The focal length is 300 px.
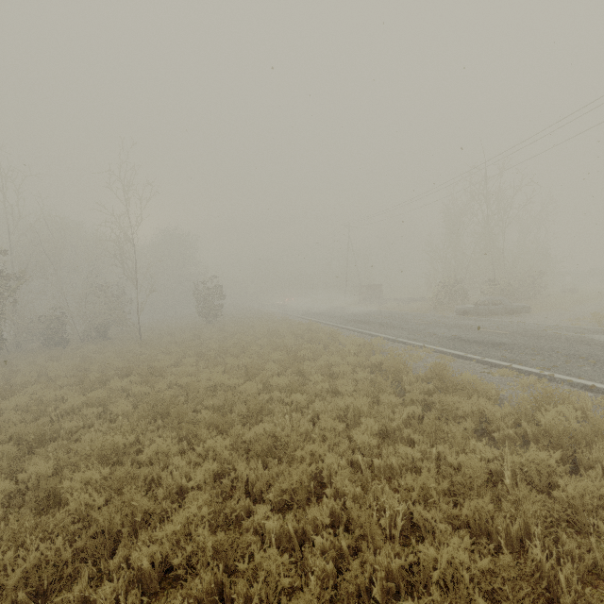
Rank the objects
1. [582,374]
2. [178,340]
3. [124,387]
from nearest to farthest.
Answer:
1. [582,374]
2. [124,387]
3. [178,340]

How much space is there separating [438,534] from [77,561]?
464cm

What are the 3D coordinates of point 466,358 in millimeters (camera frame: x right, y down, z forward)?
(5768, 1967, 10578)

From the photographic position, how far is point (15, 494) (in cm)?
539

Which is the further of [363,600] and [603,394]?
[603,394]

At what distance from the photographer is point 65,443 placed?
275 inches

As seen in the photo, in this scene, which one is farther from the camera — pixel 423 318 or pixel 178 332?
pixel 178 332

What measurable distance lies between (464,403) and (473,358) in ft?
16.0

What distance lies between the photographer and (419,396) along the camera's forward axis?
23.6 ft

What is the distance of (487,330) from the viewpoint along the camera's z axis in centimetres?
1395

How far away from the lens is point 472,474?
4.11 meters

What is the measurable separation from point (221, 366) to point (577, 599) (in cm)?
1114

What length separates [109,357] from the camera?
17.0 metres

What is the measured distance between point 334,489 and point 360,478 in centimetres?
66

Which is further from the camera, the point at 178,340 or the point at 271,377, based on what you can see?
the point at 178,340

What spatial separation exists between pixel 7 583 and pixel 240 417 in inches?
174

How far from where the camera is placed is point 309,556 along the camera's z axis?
3.10m

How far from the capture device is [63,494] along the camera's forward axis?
468 cm

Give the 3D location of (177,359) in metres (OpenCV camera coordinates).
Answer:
(-5.92, 2.72, 14.41)

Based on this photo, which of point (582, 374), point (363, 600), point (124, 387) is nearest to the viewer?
point (363, 600)

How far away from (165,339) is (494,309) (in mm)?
22589
